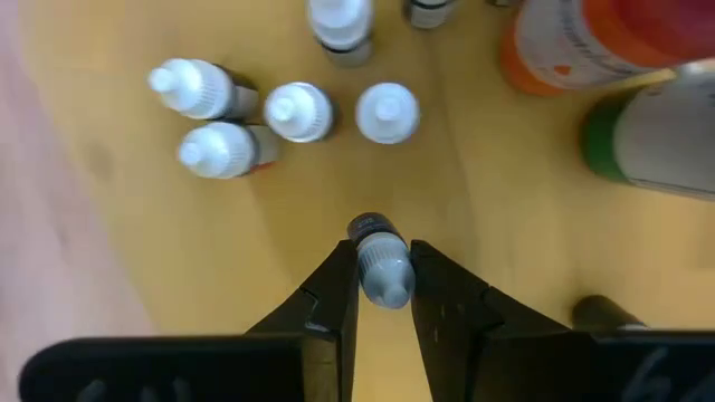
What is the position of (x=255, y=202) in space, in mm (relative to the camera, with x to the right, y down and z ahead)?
(-41, 2, 152)

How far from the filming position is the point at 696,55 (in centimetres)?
6.6

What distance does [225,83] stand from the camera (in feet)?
0.37

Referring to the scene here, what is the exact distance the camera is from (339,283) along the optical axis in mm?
78

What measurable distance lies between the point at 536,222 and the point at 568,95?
0.05 metres

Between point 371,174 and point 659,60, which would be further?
point 371,174

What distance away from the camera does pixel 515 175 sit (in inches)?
5.51

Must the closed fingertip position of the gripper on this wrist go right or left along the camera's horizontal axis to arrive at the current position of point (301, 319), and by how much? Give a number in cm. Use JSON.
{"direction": "left", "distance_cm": 2.0}

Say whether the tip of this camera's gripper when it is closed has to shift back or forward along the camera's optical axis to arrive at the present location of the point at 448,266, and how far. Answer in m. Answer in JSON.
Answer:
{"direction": "back", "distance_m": 0.020}

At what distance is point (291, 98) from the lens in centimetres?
10.2

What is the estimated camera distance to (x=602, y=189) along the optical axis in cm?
13.8

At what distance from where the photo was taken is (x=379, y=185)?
0.15 metres

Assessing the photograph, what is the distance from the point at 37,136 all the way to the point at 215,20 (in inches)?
3.71

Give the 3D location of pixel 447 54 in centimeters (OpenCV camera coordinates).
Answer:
(3.4, -5.4, 13.5)

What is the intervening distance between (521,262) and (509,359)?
0.334 feet

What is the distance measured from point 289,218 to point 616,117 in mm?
120

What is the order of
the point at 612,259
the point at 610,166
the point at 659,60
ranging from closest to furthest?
the point at 659,60
the point at 610,166
the point at 612,259

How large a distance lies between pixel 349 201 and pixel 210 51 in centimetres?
8.1

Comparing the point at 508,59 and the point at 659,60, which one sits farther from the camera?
the point at 508,59

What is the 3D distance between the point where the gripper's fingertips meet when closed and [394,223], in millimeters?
40

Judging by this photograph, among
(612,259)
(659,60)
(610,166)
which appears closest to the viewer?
(659,60)

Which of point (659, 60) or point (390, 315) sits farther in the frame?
point (390, 315)

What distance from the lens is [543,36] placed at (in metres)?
0.10

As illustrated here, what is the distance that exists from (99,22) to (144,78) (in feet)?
0.09

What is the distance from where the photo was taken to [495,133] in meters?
0.14

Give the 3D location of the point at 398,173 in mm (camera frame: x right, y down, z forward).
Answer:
(17, -10, 144)

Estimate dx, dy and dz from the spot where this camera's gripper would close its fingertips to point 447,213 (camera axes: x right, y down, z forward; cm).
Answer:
(2.6, -1.2, 3.6)
